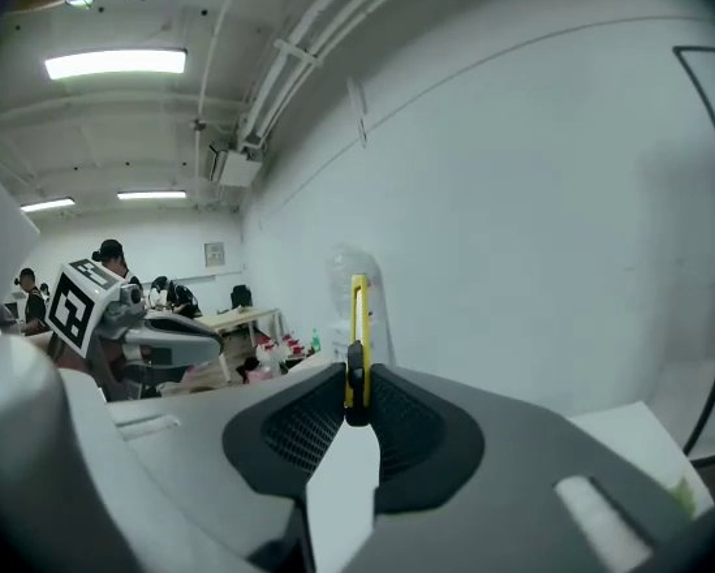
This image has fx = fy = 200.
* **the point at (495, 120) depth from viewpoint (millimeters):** 588
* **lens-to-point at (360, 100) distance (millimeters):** 1121
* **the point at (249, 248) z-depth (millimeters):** 3774
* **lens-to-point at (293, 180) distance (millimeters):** 1986
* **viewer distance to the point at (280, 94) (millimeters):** 1165
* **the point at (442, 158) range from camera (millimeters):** 829
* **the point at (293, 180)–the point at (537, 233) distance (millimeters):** 2237
